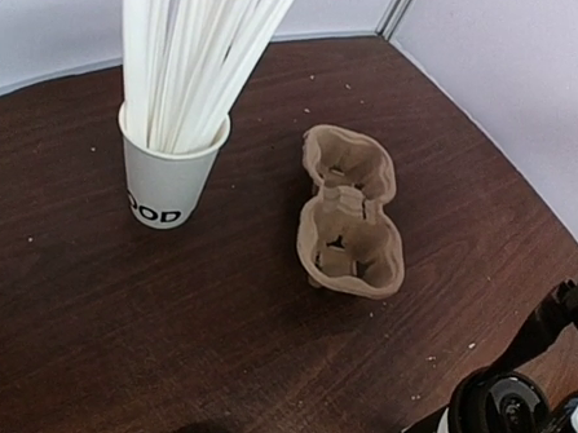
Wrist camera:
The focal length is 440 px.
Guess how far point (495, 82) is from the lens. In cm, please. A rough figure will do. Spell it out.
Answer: seventy-two centimetres
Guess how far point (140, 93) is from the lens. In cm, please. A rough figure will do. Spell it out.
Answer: thirty-two centimetres
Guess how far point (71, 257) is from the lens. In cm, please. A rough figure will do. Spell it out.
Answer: thirty-five centimetres
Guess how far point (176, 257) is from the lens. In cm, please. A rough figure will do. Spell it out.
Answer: thirty-eight centimetres
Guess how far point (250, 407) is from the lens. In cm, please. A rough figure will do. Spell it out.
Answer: thirty-two centimetres
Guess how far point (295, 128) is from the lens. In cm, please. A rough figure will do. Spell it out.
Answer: fifty-four centimetres
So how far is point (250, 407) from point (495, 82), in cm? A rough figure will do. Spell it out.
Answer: seventy centimetres
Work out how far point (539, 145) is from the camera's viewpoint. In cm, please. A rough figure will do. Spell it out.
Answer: sixty-eight centimetres
